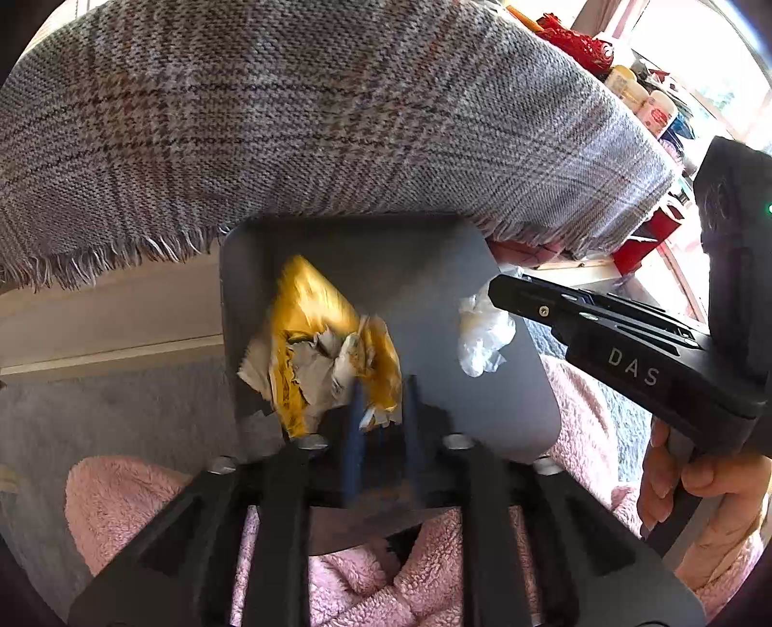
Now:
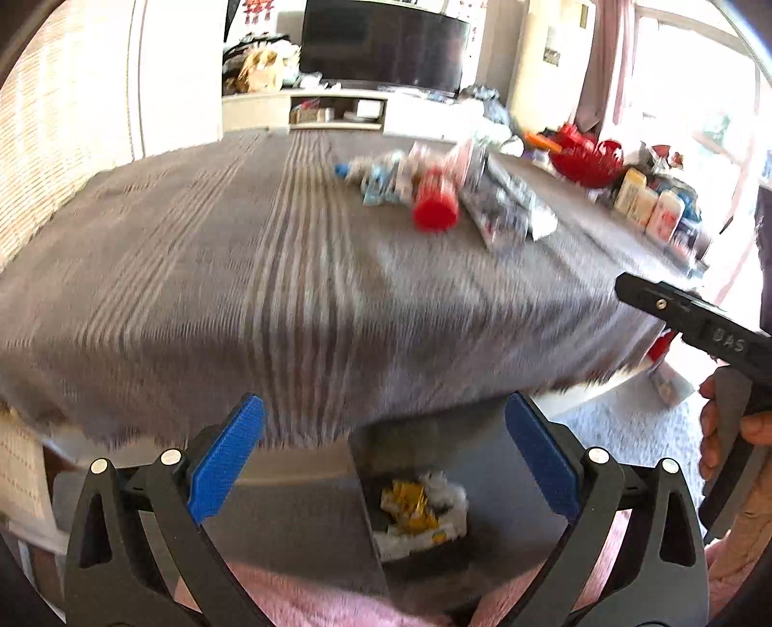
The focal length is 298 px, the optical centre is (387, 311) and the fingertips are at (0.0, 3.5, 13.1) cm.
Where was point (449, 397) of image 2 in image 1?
[367, 176]
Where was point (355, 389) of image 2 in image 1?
[205, 108]
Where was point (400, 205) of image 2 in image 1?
out of view
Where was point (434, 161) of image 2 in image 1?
out of view
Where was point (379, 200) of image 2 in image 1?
out of view
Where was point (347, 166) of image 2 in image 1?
out of view
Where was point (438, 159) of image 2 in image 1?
out of view
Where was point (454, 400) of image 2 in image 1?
[376, 189]
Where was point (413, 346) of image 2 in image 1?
[290, 18]
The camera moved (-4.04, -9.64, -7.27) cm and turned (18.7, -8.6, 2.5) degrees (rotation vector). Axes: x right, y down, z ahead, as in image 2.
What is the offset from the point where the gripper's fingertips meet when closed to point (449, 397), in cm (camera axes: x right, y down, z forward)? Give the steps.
Same point in image 1: (367, 176)
Lens distortion: too large to triangulate
Estimated depth ≈ 24.3 cm
Right of the camera ≈ 5.3 cm
Down from the camera ≈ 7.4 cm
Offset = (right, down, depth) - fingertips = (5.3, 7.4, 24.3) - (0.0, 3.5, 13.1) = (5.3, 3.9, 11.2) cm
Would closing now pinch that exact spot? no
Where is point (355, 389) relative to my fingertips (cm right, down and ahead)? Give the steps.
Same point in image 1: (205, 108)
Lens distortion: too large to triangulate
Estimated depth ≈ 18.5 cm
Right of the camera ≈ -2.1 cm
Down from the camera ≈ 5.0 cm
Offset = (right, down, depth) - fingertips = (-2.1, 5.0, 18.5) - (0.0, 3.5, 13.1) = (-2.1, 1.5, 5.4) cm
Would closing now pinch that exact spot? no
